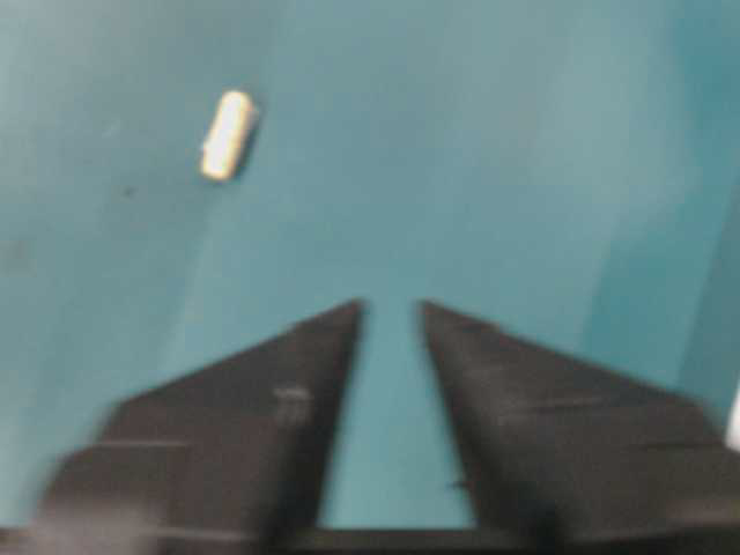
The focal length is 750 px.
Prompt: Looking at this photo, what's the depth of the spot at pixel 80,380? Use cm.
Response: 21.8 cm

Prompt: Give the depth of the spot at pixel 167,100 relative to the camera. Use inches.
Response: 9.0 in

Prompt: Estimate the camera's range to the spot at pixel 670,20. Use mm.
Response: 253 mm

